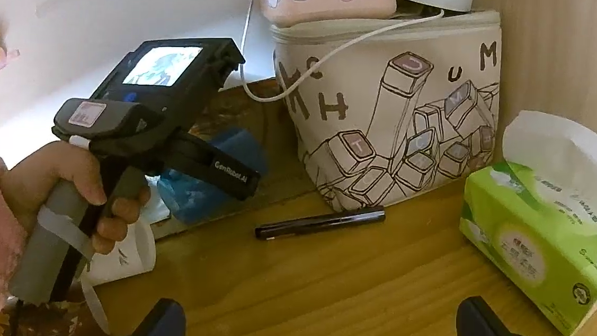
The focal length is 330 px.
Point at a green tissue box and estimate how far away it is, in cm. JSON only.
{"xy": [539, 232], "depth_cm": 17.0}
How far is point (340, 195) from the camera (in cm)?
28.5
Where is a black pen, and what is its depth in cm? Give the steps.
Position in the image: (297, 227)
Edge pixels: (255, 234), (385, 213)
Size in the image = sqrt((385 - 255)^2 + (234 - 213)^2) = 132 px
True size: about 11.5 cm
Depth = focal length * true size / size in the image = 330 * 11.5 / 132 = 28.8 cm
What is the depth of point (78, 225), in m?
0.158
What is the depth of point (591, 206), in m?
0.159
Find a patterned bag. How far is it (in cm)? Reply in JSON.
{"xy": [398, 117], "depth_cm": 24.9}
